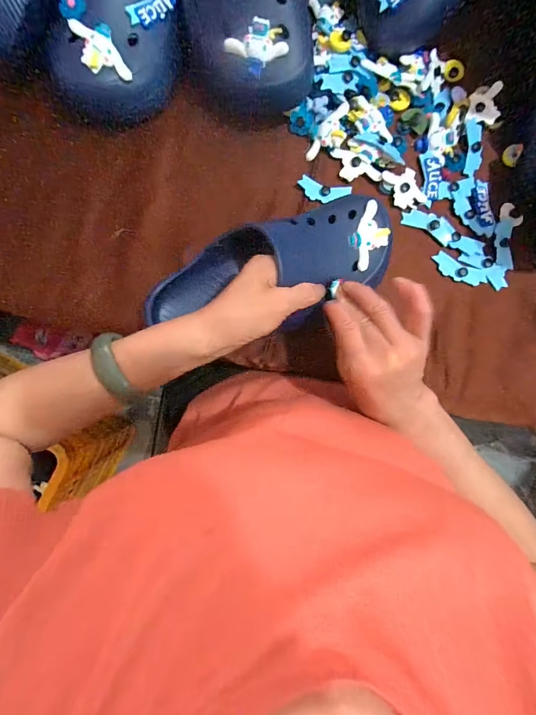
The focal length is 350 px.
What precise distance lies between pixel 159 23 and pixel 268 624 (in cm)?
49.9

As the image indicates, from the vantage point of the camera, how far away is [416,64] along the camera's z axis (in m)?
0.390

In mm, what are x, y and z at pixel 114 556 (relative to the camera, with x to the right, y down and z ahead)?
(-82, 107, 186)

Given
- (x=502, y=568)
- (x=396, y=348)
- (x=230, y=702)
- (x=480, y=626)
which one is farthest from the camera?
(x=396, y=348)

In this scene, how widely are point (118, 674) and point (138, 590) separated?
32 mm

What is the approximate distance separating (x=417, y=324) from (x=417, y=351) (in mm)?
22

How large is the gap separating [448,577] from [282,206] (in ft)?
1.188

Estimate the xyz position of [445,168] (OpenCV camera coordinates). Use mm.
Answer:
(205, -218, 400)

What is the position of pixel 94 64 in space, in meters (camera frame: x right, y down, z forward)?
(-0.166, -0.279, 0.331)

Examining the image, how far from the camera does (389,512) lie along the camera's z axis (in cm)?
21.2

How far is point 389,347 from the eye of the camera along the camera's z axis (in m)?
0.275

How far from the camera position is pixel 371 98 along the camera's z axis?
1.292 feet

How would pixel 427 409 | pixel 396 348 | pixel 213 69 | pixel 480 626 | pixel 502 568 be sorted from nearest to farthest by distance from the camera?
pixel 480 626 → pixel 502 568 → pixel 396 348 → pixel 427 409 → pixel 213 69

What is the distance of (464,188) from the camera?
0.405 m

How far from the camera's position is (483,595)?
0.598 feet

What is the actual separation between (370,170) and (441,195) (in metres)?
0.090

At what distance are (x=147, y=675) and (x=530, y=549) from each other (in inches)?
12.93

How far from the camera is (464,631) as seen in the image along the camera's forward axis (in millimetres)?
170

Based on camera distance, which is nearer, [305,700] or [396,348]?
[305,700]

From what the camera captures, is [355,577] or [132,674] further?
[355,577]

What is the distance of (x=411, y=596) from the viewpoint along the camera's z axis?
17.9 cm

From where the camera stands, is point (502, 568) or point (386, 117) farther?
point (386, 117)

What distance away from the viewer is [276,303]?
282 millimetres
